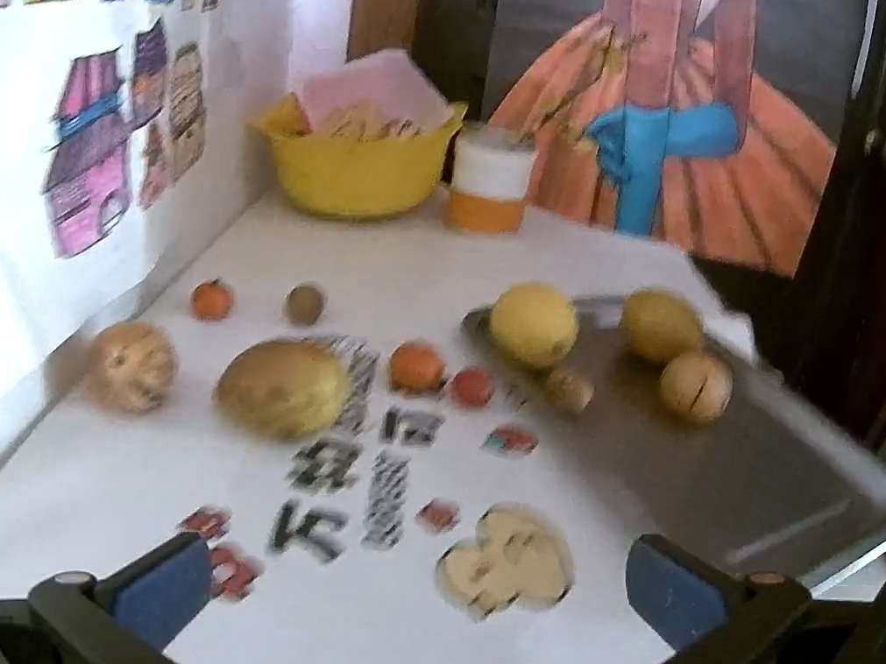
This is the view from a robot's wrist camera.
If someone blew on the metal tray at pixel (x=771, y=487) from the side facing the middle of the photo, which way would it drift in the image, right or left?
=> right
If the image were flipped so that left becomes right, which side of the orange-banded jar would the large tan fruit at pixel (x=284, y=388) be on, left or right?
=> right
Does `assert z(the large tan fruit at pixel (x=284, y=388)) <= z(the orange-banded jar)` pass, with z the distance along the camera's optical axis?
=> yes
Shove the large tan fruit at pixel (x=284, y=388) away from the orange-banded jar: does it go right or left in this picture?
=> left
